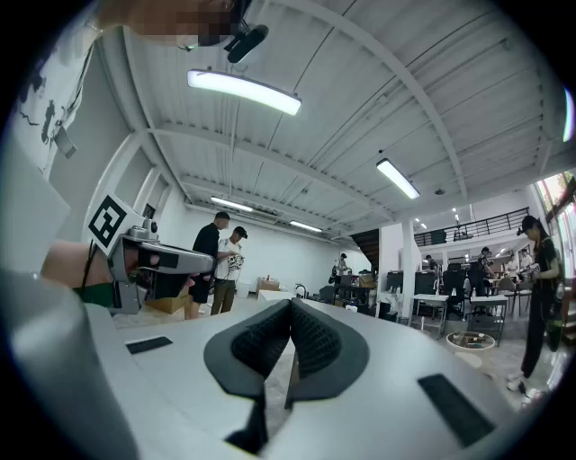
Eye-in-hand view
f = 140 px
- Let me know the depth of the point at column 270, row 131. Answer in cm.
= 181.0
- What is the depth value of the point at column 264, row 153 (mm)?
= 2130
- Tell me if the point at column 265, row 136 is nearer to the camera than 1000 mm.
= Nope.
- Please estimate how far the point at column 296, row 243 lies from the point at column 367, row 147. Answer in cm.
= 455.9
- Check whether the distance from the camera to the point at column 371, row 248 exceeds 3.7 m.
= Yep.
